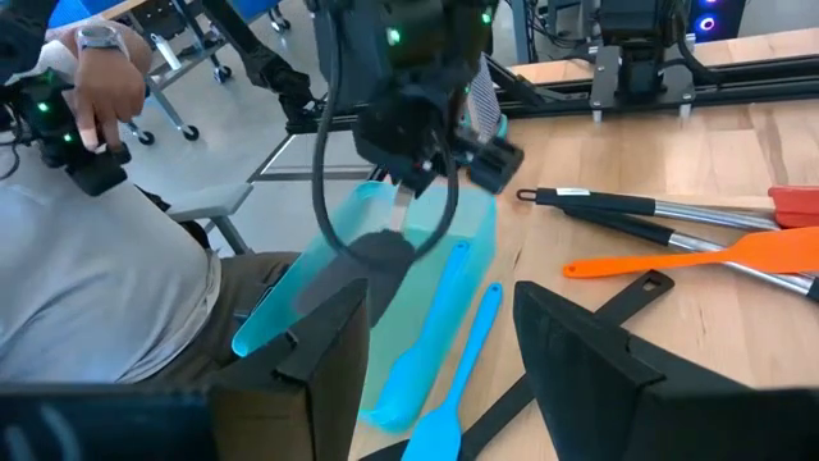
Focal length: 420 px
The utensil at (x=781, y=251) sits 15.2 inches from the gripper's fingertips.
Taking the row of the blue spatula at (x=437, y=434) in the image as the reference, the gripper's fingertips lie above it.
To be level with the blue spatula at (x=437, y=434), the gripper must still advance 6.0 inches.
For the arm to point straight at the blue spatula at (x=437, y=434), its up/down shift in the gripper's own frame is 8.3 inches down.
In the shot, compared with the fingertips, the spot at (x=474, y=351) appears lower.
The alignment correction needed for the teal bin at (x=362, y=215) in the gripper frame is 2.8 inches left and 4.8 inches down.
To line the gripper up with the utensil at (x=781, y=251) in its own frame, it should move 12.0 inches right and 3.3 inches down.
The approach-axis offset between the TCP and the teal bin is 16.6 inches.
